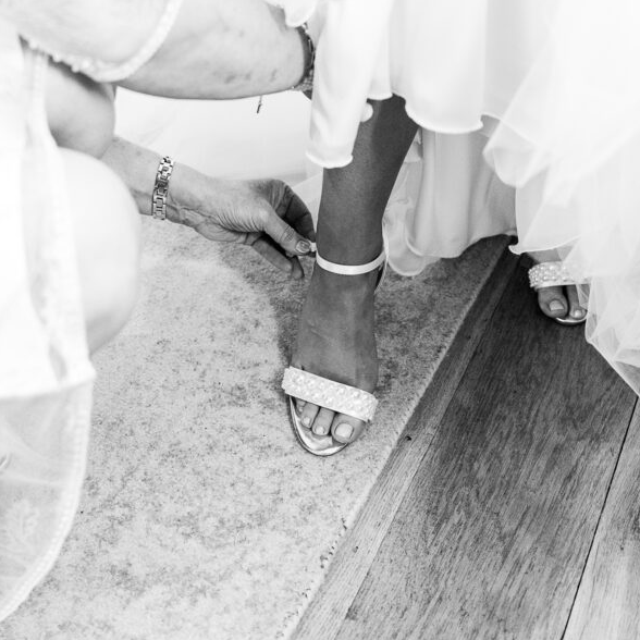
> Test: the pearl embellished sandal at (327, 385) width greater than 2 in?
yep
